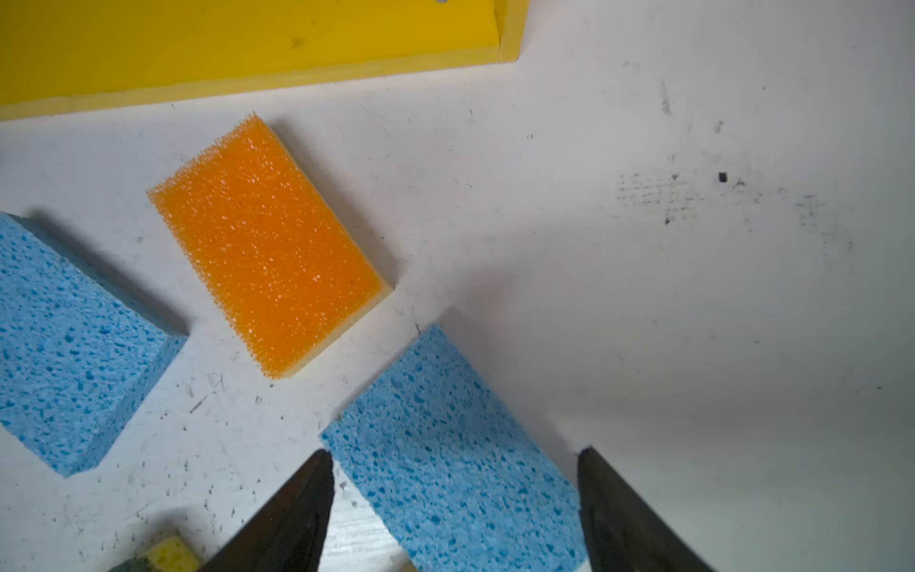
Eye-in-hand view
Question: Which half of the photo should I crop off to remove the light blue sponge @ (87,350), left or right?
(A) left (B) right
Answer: (A)

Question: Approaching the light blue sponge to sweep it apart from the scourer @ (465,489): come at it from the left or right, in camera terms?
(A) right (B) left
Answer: (A)

